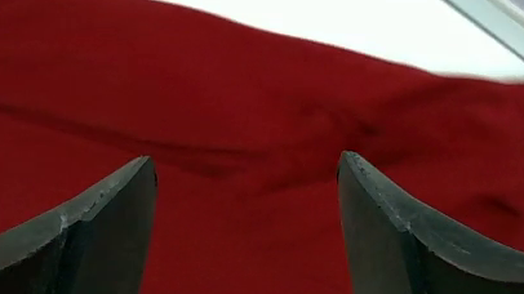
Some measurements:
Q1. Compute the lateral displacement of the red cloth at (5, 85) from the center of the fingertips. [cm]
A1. Close to 19.4 cm left.

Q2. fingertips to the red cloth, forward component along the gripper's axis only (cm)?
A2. Approx. 18.0 cm.

